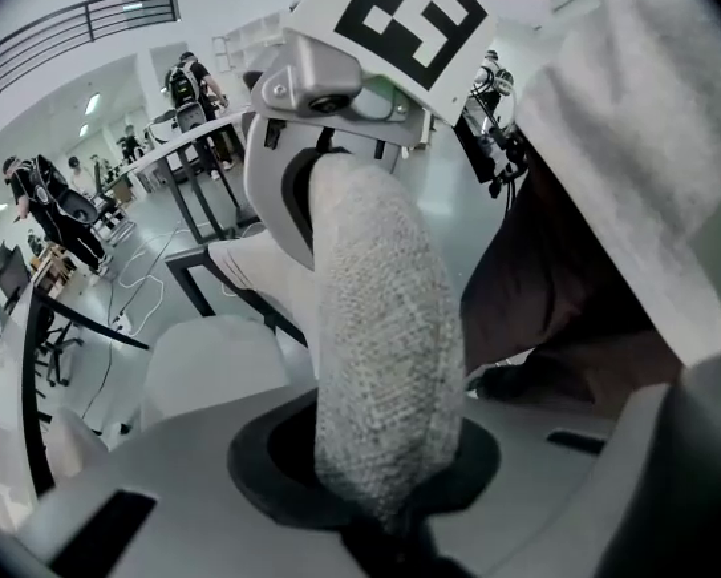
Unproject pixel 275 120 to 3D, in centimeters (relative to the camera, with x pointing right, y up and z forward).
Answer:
(-4.4, 8.7, 7.9)

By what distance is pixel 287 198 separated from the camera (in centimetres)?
11.2

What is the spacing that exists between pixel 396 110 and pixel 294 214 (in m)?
0.089

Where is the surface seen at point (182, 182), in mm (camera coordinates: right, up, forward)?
(-2848, 1682, 2307)

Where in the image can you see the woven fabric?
[377,338]

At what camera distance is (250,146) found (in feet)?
0.278

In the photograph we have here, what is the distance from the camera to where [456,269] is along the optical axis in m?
1.117

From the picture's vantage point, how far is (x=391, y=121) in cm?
9.7

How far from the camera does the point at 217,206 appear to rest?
1.655 meters

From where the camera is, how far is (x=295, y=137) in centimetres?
8.9

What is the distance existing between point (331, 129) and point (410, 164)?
7.515 feet

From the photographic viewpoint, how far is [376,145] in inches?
4.36

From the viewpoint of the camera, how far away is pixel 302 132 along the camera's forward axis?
3.47 inches
